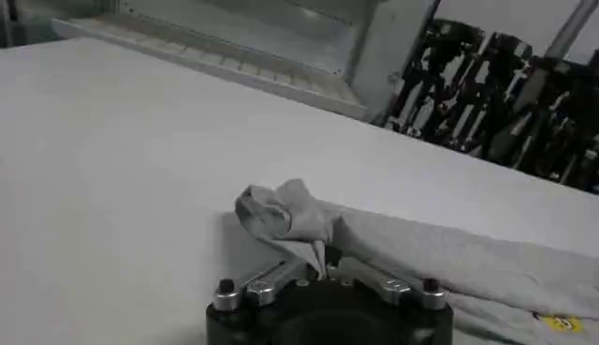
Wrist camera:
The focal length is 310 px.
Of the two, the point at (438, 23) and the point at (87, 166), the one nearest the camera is the point at (87, 166).
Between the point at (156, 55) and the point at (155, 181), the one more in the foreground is the point at (155, 181).
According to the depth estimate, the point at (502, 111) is 133 cm from the camera.
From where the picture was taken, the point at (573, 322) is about 28 cm away.
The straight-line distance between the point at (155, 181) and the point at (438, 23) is 120 cm.
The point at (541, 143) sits 130 cm from the camera.
